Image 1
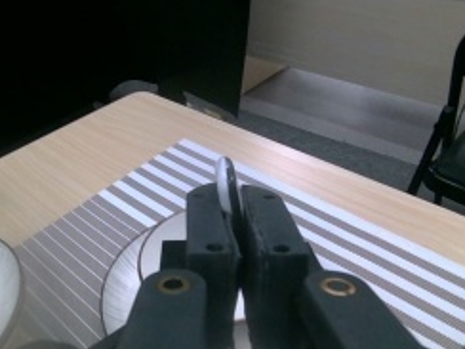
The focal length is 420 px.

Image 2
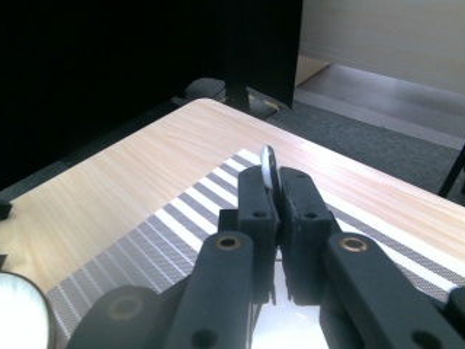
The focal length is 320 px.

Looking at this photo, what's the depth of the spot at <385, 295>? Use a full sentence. The camera is separated from the spot at <385, 295> by 5.4 centimetres.
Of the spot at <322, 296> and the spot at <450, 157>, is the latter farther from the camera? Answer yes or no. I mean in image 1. yes
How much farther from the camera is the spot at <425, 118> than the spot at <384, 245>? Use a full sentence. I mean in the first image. With the spot at <384, 245> set to zero depth, the spot at <425, 118> sits at 148.9 centimetres.
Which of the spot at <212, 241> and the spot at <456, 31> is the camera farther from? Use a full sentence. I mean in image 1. From the camera's viewpoint, the farther of the spot at <212, 241> and the spot at <456, 31> is the spot at <456, 31>.
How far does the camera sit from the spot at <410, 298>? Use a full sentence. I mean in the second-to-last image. The distance between the lens and the spot at <410, 298> is 36.3 centimetres.
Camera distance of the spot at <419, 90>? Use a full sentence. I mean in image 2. The camera sees the spot at <419, 90> at a depth of 171.5 centimetres.
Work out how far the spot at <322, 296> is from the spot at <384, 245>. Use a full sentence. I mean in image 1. The estimated distance from the spot at <384, 245> to the spot at <322, 296> is 37.2 centimetres.
